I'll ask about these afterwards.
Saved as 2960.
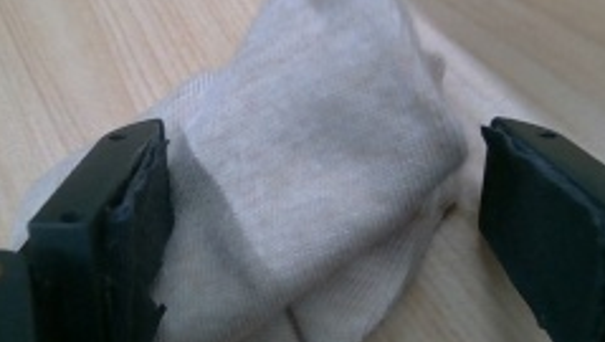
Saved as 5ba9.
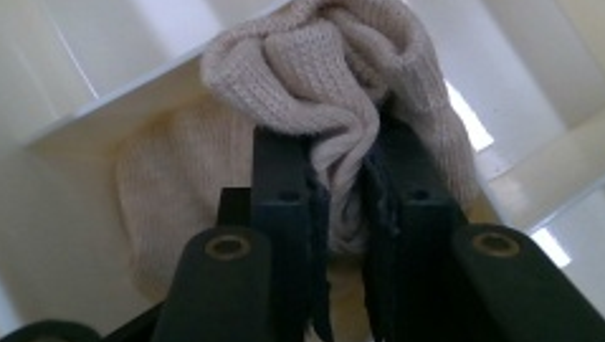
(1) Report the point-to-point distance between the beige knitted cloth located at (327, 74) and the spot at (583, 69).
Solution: 9.7 cm
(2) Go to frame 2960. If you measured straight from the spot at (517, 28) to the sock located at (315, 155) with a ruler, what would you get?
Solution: 6.8 cm
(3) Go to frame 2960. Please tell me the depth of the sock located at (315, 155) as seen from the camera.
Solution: 8.5 cm
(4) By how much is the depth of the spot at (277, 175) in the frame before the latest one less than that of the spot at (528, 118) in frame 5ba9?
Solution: 6.0 cm
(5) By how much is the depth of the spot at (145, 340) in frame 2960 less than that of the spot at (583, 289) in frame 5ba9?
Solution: 6.8 cm
